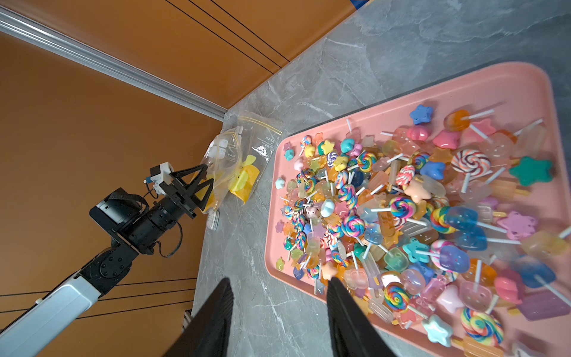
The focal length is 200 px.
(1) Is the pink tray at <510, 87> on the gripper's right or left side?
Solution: right
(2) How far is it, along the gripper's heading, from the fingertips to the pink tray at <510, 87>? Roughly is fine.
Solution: 6 in
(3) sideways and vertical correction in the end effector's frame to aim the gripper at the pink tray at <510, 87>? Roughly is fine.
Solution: right 9 in, up 3 in
